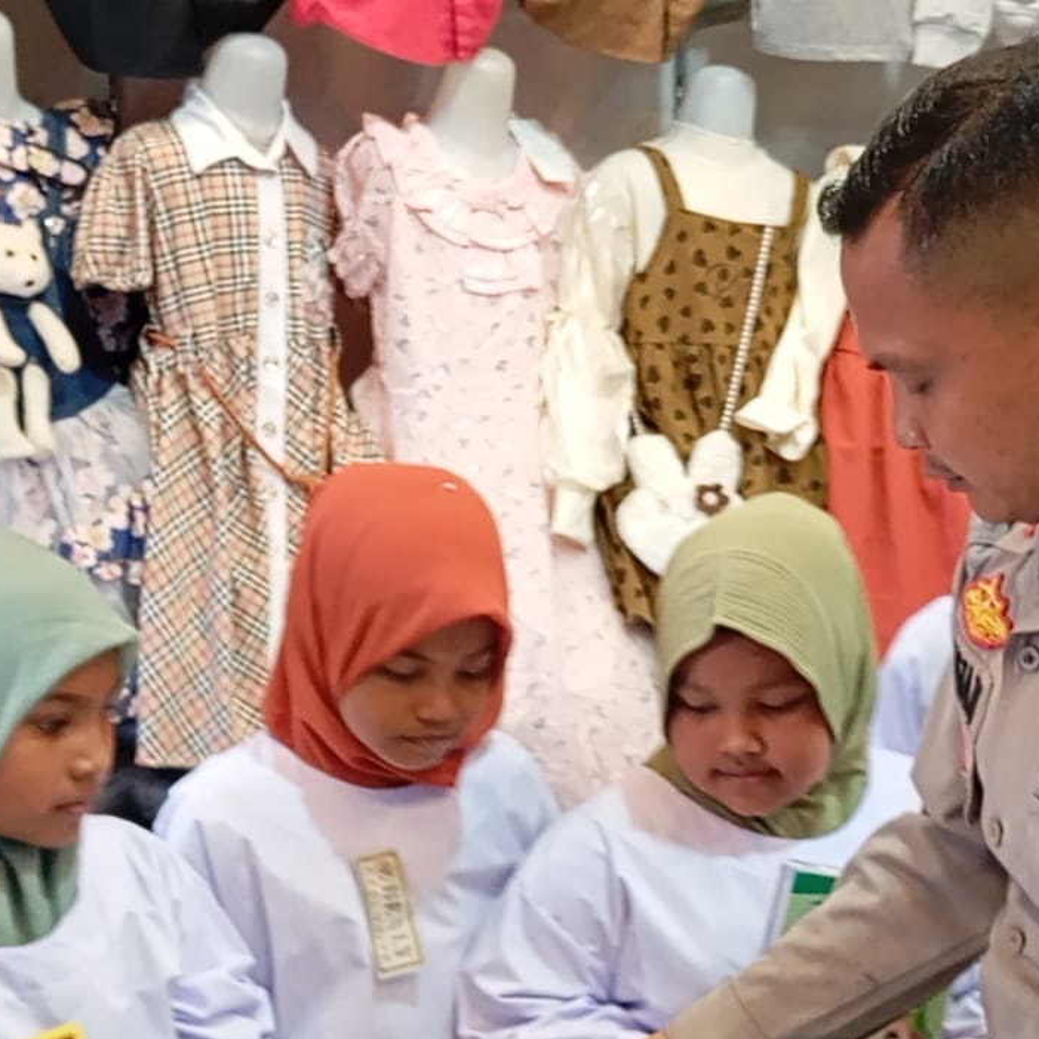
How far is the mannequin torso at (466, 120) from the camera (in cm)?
283.0
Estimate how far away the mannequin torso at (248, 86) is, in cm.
267.4
